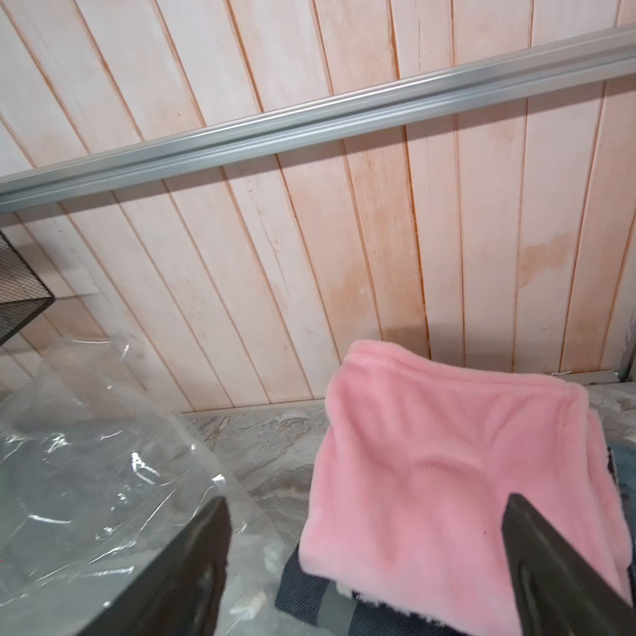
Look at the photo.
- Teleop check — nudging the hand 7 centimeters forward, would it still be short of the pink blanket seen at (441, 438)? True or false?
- True.
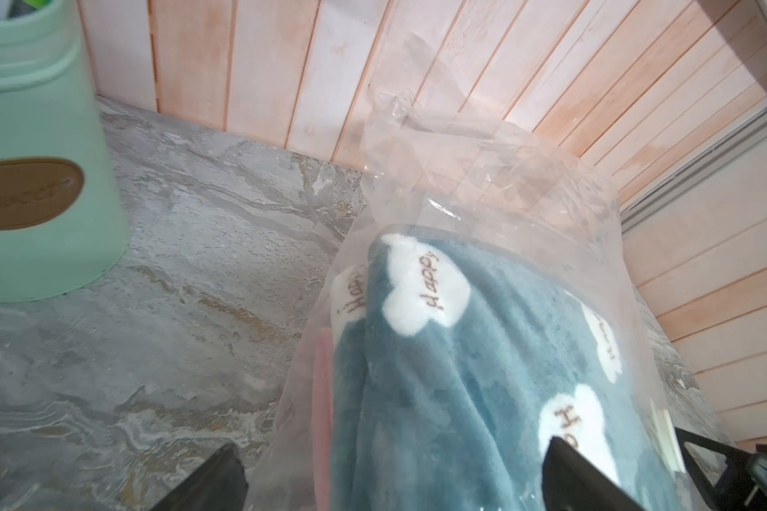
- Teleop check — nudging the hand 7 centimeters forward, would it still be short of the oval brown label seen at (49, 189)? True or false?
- True.
